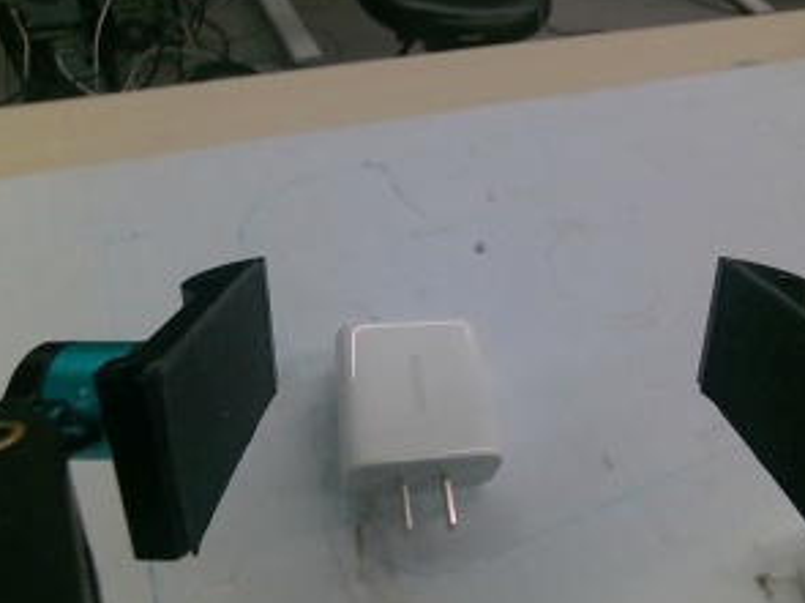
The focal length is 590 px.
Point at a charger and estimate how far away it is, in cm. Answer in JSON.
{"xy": [418, 424], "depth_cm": 17.2}
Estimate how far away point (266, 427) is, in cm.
19.3
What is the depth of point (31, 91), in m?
1.186
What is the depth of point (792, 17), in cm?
45.8
